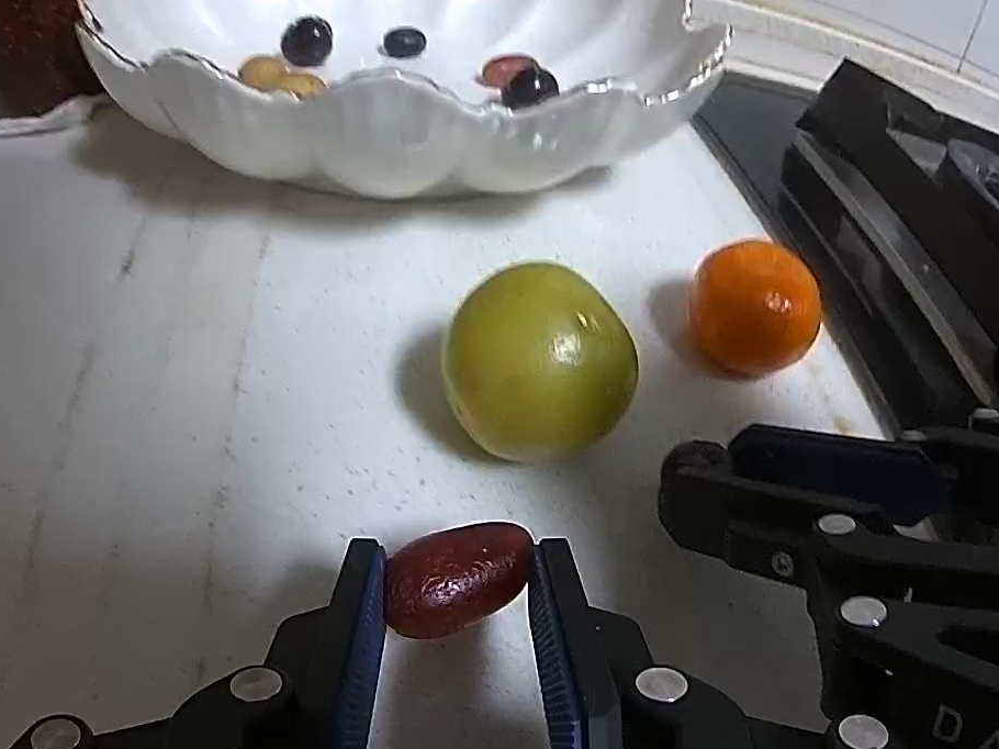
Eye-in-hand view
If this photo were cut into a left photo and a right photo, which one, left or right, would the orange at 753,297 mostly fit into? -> right
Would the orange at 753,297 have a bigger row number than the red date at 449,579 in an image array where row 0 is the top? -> no
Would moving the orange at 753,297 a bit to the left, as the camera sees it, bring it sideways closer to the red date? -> yes
